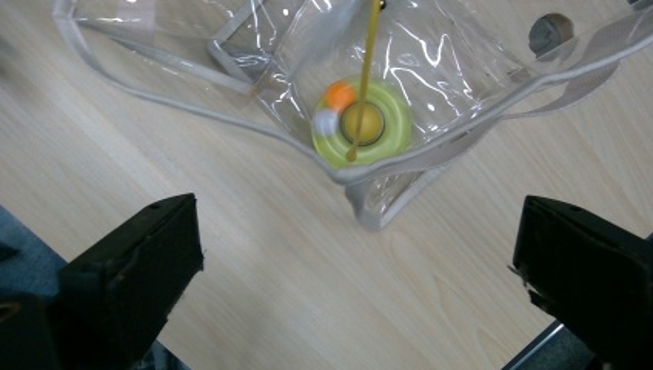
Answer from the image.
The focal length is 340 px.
how far away is the point at (479, 341) from the camera in this shot
Use cm. Answer: About 37.6 centimetres.
At what distance from the camera does the point at (642, 208) appear in cm? Answer: About 37.3 centimetres.
Compute the depth of the point at (153, 188) in camera coordinates. Use cm. Answer: About 32.8 centimetres.
How far away from the viewer does the point at (484, 137) sit in cm? Answer: About 34.9 centimetres.
